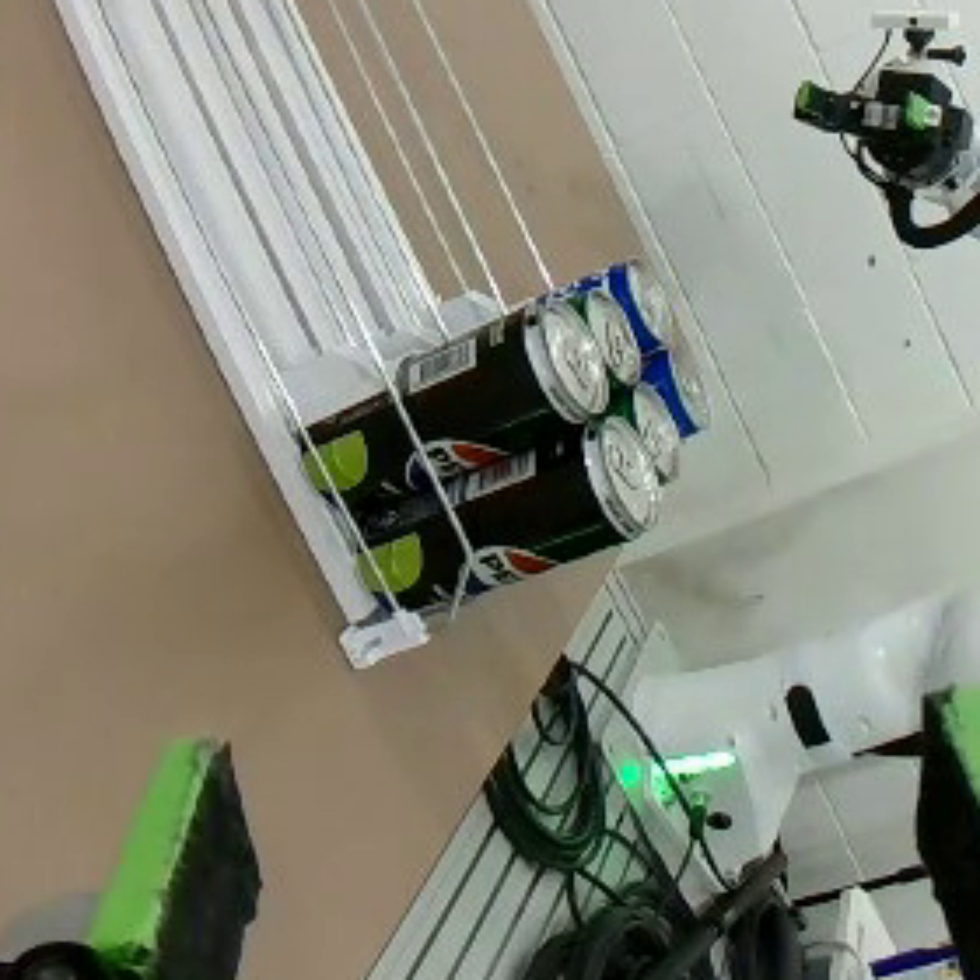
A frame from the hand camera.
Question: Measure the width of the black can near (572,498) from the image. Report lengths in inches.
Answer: Approximately 2.0 in.

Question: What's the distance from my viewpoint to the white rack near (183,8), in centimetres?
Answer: I'd say 61.2 cm.

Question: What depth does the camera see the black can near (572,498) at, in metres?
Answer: Close to 0.529 m.

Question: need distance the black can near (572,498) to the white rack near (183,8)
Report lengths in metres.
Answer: roughly 0.324 m

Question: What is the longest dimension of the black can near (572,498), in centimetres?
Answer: around 14.2 cm

